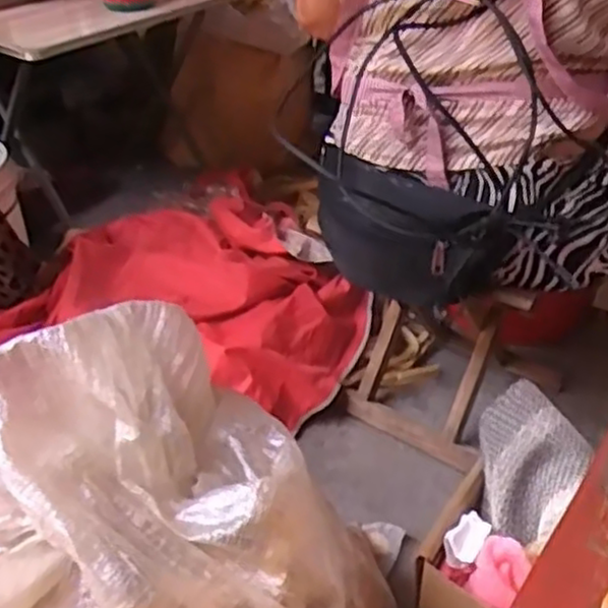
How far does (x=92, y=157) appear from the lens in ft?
5.664

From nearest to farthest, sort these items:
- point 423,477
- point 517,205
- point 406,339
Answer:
point 517,205 → point 423,477 → point 406,339

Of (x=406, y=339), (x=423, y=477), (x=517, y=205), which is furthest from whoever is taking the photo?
(x=406, y=339)

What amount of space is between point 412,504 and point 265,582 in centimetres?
47.8

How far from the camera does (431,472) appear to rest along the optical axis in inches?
39.68

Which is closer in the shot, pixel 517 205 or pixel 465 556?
pixel 465 556

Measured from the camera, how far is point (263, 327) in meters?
1.050

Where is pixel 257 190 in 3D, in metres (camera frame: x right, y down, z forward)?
(-0.084, -0.209, 1.376)

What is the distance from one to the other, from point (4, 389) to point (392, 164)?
1.534ft

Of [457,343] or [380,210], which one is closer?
[380,210]

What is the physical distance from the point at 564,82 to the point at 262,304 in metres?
0.547

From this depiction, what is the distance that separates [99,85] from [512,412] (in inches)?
51.33

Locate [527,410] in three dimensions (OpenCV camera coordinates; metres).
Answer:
(0.192, 0.091, 0.637)

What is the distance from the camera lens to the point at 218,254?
1.147 metres

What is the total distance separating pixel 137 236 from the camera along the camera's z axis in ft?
4.214

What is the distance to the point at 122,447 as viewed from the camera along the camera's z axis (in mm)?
547

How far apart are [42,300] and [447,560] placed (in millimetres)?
768

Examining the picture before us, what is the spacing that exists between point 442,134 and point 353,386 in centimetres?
44.5

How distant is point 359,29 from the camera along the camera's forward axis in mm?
786

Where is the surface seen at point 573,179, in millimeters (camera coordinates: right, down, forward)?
(274, -126, 740)

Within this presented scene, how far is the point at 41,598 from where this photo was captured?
523 millimetres

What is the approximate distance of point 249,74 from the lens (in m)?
1.408
